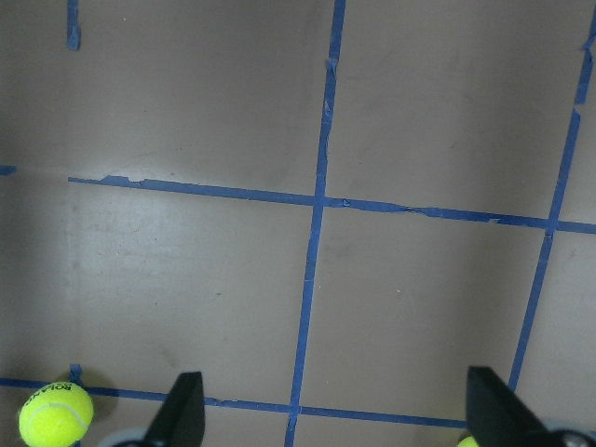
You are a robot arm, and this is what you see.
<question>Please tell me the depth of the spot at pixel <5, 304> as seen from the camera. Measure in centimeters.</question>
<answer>Roughly 45.9 cm</answer>
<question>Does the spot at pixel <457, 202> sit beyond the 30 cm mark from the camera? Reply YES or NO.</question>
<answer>YES</answer>
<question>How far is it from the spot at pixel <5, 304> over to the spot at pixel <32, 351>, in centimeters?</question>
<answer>Roughly 5.9 cm</answer>
